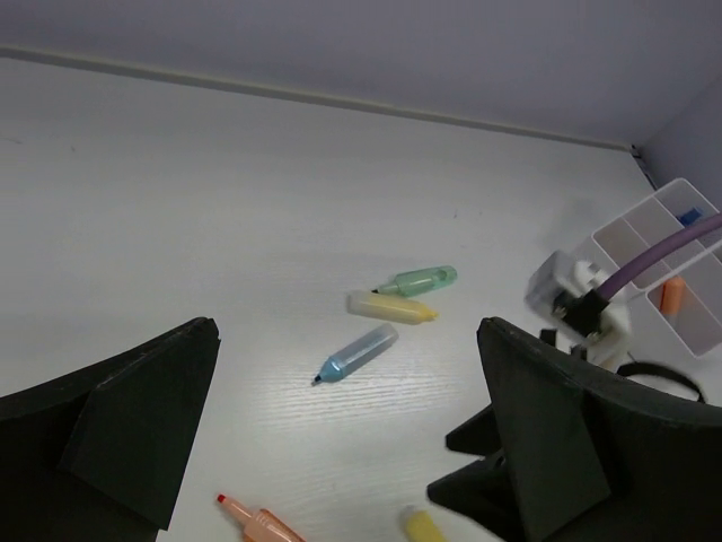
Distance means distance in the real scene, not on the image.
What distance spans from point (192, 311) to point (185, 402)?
31.7cm

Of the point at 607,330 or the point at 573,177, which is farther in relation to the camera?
the point at 573,177

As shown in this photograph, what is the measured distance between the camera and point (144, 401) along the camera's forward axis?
0.103m

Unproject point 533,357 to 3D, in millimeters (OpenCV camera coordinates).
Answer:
(40, 19, 105)

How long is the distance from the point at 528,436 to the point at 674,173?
955mm

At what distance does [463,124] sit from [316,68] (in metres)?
0.260

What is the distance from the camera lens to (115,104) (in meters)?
0.522

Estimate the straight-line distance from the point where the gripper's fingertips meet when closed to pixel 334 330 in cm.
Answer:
31.2

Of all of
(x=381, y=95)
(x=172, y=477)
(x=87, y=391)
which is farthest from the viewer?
(x=381, y=95)

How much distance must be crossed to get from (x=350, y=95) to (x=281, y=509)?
1.879 ft

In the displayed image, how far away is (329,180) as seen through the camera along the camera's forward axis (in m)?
0.566

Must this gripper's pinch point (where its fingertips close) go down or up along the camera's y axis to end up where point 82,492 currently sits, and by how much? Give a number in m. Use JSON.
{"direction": "down", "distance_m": 0.024}

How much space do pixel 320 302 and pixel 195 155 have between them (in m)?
0.235

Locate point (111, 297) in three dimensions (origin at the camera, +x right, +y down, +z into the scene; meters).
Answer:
(-0.233, 0.019, 0.403)

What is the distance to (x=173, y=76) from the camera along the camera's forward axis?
0.586 meters

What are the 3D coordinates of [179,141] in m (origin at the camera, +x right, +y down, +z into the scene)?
(-0.220, -0.161, 0.523)

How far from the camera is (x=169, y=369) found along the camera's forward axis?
115 millimetres

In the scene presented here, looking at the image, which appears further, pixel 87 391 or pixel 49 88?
pixel 49 88

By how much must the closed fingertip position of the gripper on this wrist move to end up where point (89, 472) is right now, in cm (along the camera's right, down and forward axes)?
(-4.6, 2.1, -6.7)

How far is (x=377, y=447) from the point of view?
40.9cm

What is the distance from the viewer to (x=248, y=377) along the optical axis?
0.405 meters

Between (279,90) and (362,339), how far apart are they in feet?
1.305

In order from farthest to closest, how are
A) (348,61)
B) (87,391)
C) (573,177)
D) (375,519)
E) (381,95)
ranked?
(573,177) > (381,95) > (348,61) > (375,519) > (87,391)

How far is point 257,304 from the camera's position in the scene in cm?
44.6

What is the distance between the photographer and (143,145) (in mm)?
504

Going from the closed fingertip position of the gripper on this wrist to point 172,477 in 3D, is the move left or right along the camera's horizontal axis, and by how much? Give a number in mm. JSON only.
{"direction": "left", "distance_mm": 45}

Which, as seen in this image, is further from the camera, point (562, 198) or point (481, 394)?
point (562, 198)
